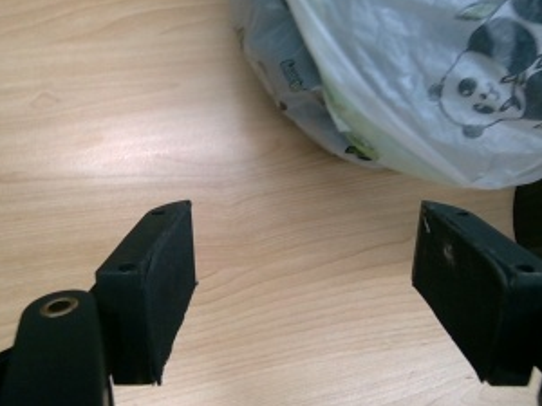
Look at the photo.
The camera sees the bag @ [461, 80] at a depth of 18.8 cm.
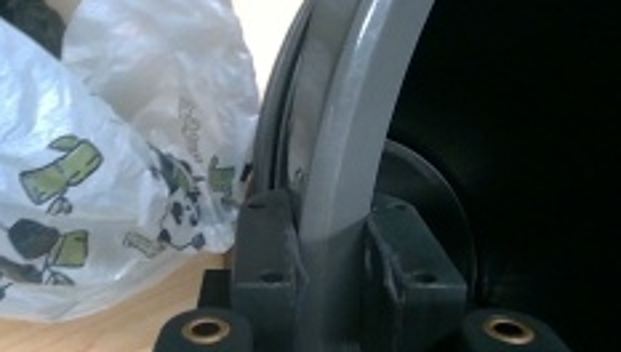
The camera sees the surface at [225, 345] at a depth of 6.7 cm.
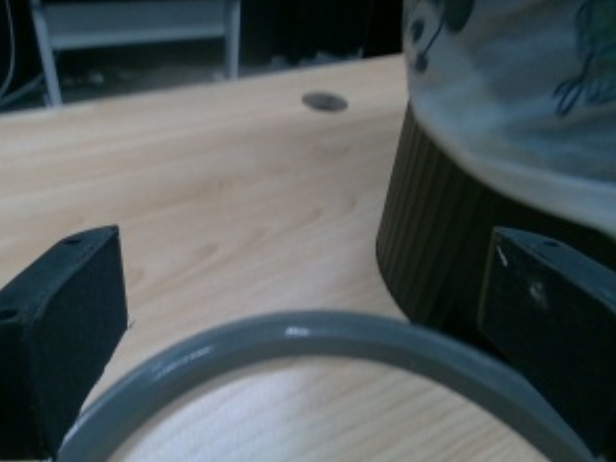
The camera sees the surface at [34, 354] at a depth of 6.1 cm.
